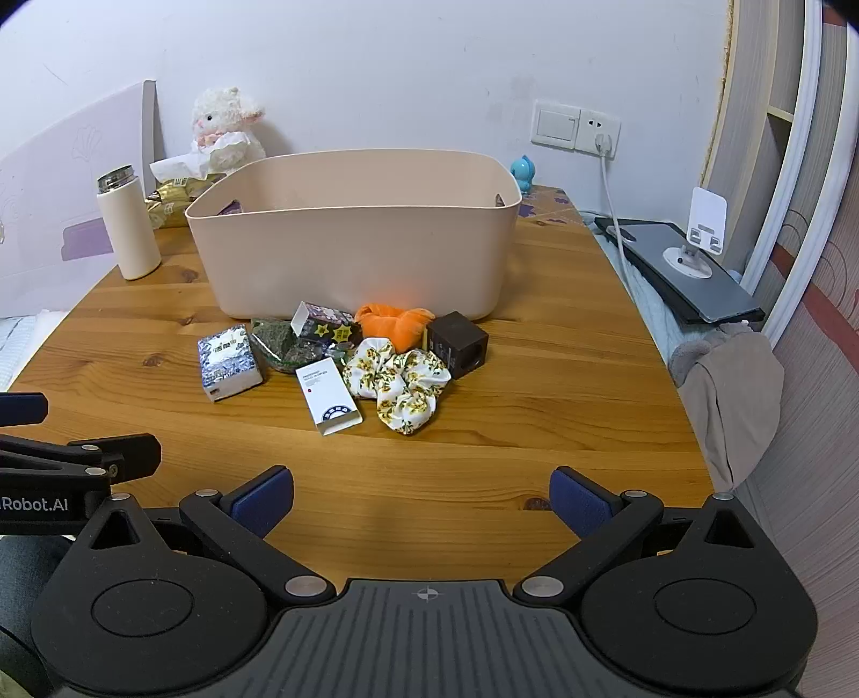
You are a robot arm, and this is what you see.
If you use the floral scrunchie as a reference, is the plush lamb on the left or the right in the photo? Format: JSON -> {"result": "left"}
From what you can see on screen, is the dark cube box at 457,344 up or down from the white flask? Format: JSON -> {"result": "down"}
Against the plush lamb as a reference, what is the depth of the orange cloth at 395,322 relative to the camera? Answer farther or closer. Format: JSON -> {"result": "closer"}
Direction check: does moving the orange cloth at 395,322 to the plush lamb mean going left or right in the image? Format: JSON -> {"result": "left"}
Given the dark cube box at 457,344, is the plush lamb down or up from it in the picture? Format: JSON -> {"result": "up"}
